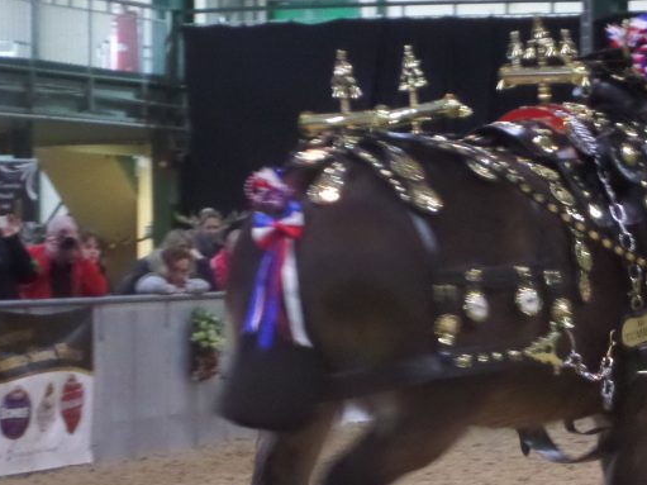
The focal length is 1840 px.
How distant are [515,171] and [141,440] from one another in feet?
24.7

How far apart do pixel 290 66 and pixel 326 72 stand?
1.53ft

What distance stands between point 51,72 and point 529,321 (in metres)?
17.0

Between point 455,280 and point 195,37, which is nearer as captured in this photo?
point 455,280

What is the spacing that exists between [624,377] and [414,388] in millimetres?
803

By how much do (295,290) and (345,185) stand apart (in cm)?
34

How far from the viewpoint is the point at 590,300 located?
5.10 m

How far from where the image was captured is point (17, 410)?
1109 centimetres

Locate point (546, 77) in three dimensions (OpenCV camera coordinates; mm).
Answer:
(720, -532, 5941)

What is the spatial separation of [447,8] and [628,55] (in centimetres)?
2654

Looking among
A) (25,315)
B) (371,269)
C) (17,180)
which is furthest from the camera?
(17,180)

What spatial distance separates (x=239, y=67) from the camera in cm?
2303

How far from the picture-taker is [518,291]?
16.0ft

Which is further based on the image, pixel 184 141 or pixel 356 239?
pixel 184 141

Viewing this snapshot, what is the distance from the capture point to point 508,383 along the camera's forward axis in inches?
192

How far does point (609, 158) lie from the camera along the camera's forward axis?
536 cm

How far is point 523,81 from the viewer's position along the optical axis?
241 inches

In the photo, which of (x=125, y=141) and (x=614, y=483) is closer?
(x=614, y=483)

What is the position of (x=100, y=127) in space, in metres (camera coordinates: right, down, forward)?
(-2.75, -1.42, 22.94)

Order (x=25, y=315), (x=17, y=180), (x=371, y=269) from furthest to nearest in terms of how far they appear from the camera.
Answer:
(x=17, y=180) → (x=25, y=315) → (x=371, y=269)

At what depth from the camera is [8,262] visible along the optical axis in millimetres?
12031

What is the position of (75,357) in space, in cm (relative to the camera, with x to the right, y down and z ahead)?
(-157, 73, 1165)

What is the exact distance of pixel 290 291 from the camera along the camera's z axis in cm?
468
